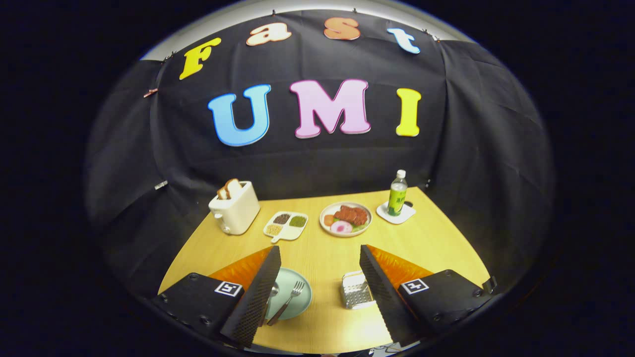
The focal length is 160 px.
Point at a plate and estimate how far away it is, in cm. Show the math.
Position in the image: (331, 208)
Edge pixels: (319, 219), (371, 219)
Span in pixels = 371 - 319 = 52 px
True span: about 20.0 cm
Depth = focal length * true span / span in pixels = 160 * 20.0 / 52 = 61.5 cm
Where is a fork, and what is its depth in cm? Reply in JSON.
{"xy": [296, 291], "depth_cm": 33.3}
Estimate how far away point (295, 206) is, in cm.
75.4
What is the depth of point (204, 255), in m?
0.441
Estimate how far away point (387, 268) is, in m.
0.094
